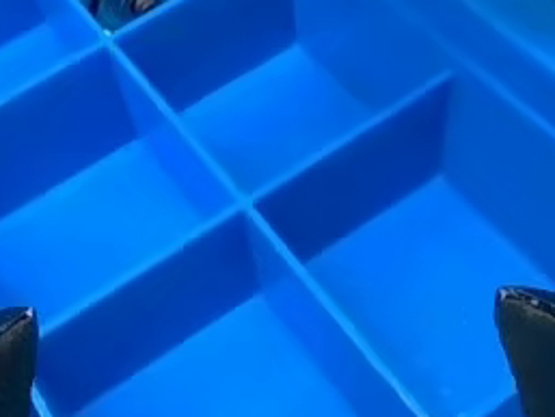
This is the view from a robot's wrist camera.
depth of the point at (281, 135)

I'd say 0.213 m.

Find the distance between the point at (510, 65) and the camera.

About 0.155 m.

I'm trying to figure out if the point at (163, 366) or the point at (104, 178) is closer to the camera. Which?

It's the point at (163, 366).

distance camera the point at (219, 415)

The point at (219, 415) sits about 0.175 m away.

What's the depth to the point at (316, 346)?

About 0.171 m.

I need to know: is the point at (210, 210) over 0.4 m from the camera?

No

